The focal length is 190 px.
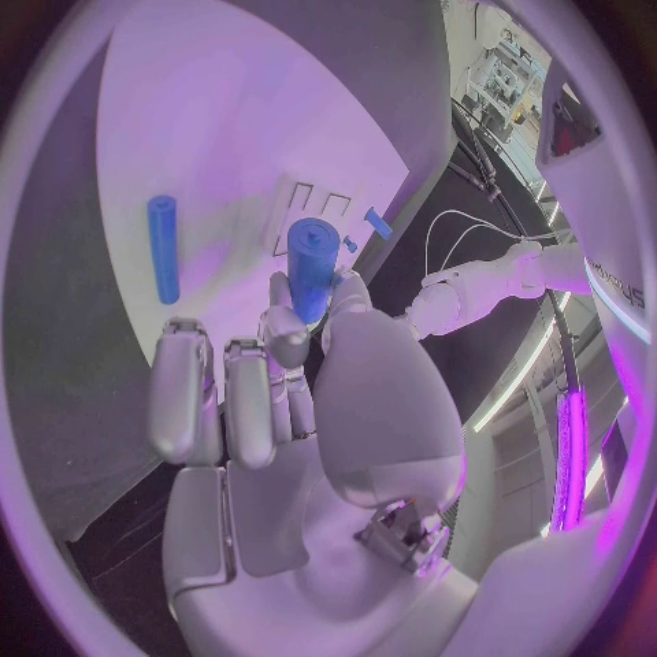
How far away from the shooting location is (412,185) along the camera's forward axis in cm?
34.3

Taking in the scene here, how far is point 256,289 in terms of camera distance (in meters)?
0.179

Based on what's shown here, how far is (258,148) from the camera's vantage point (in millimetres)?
84

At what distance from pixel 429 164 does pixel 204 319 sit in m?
0.508

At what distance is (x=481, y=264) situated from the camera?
0.295 metres

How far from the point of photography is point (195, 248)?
0.095m

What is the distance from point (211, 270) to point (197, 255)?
0.058 feet

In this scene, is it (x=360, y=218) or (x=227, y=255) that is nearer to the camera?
(x=227, y=255)

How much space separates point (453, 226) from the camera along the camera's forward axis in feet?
1.874

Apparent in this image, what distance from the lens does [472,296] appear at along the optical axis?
0.300 meters

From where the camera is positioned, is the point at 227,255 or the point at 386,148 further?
the point at 386,148

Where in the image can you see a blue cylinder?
(311,267)

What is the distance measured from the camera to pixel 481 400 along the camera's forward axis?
0.876m

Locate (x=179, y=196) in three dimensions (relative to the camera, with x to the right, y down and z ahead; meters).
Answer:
(-0.072, -0.053, 0.068)

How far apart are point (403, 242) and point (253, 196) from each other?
743mm

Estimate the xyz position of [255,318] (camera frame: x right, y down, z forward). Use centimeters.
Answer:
(-8.0, -0.9, 21.3)

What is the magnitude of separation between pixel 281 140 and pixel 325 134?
0.134 ft

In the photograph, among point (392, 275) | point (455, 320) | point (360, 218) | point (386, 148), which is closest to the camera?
point (386, 148)
